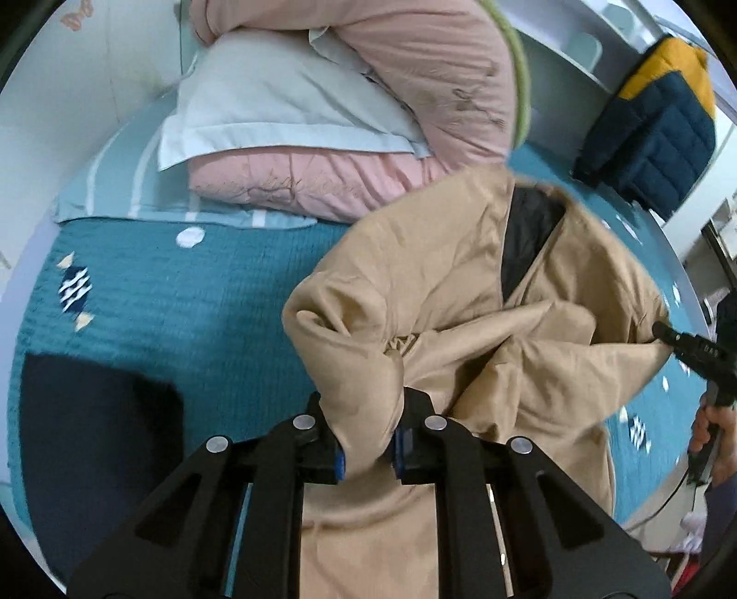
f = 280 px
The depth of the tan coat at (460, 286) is nineteen centimetres.
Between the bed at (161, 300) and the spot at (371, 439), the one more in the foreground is the spot at (371, 439).
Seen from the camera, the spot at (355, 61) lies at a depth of twenty-six centimetres.
